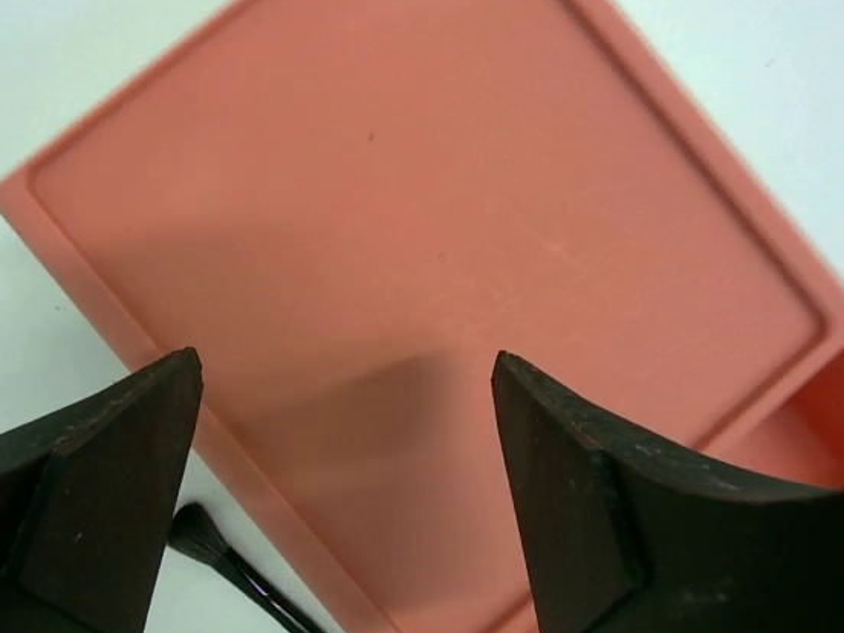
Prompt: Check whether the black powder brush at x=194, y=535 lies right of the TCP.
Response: No

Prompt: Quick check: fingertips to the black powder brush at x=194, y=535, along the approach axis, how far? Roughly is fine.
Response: About 2 cm

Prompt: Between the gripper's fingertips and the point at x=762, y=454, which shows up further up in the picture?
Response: The gripper's fingertips

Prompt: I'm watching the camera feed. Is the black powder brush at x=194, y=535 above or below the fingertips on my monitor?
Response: Below

